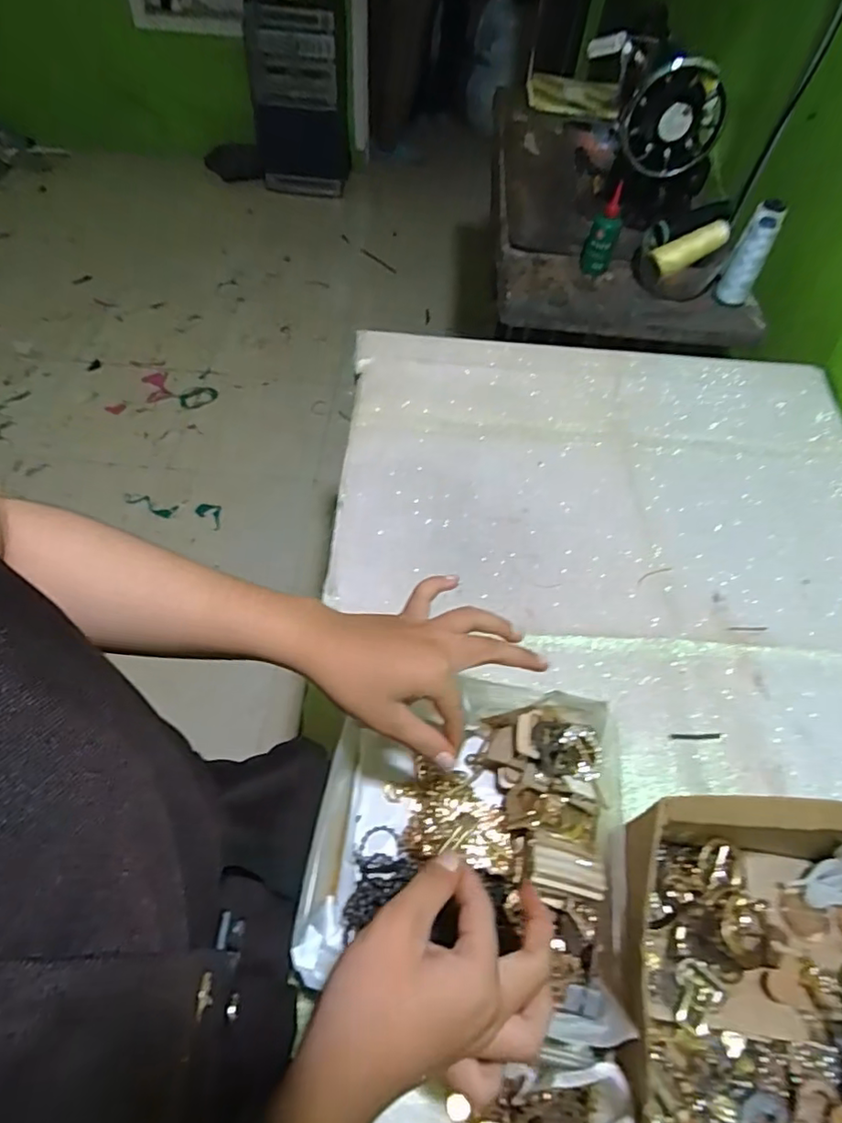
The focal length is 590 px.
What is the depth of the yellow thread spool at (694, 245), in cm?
82.4
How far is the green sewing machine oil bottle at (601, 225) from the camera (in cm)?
84.5
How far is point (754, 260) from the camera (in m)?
0.800
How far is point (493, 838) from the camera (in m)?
0.362
